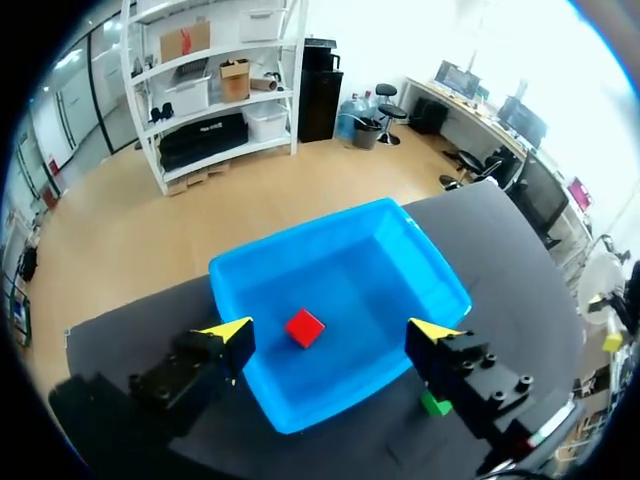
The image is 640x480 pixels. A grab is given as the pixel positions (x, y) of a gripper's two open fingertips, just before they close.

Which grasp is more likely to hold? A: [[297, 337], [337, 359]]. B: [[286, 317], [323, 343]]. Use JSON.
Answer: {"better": "B", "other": "finger_hits_object"}

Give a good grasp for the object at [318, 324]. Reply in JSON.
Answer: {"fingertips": [[286, 315], [321, 347]]}

